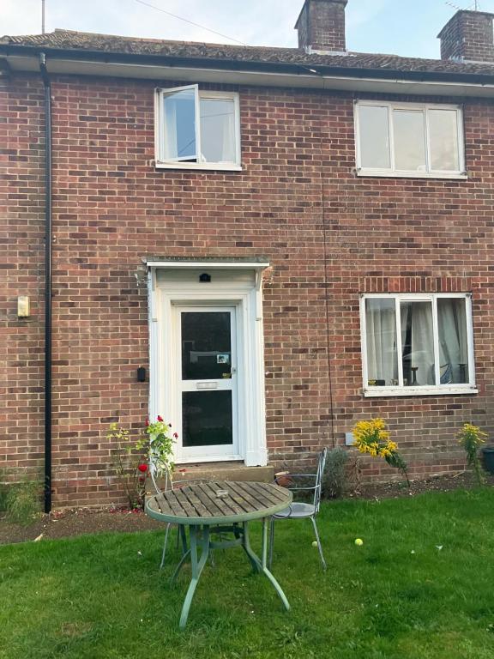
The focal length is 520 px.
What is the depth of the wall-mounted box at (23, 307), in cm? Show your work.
Endpoints: (23, 295), (23, 318)
True size ≈ 28.2 cm
Apparent size = 318 − 295 = 23 px
Depth = focal length × true size ÷ apparent size = 520 × 28.2 ÷ 23 = 637.6 cm
